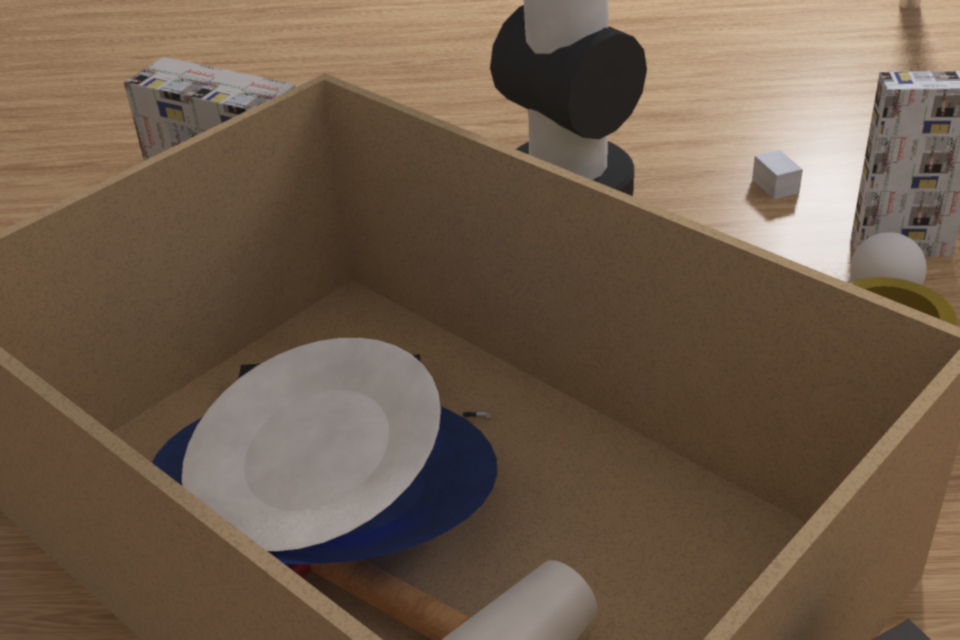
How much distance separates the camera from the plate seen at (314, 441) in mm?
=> 851 mm.
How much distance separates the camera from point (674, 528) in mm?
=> 889 mm.
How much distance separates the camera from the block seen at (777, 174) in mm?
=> 1231 mm.
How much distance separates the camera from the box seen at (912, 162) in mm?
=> 1091 mm.
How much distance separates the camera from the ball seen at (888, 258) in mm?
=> 1055 mm.
